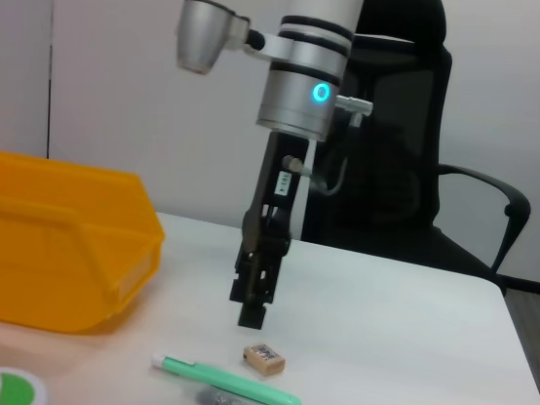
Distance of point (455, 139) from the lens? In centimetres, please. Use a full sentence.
The depth of point (455, 139) is 255.3 centimetres.
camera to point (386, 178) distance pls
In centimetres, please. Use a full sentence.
Measured from the camera, point (386, 178) is 187.0 centimetres away.
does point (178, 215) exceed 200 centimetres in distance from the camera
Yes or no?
No
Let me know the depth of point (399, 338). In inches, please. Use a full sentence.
Point (399, 338) sits 23.5 inches from the camera.
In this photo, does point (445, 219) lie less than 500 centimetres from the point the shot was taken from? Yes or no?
Yes
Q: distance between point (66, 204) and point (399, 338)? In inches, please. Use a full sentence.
The vector from point (66, 204) to point (399, 338) has a length of 14.3 inches.
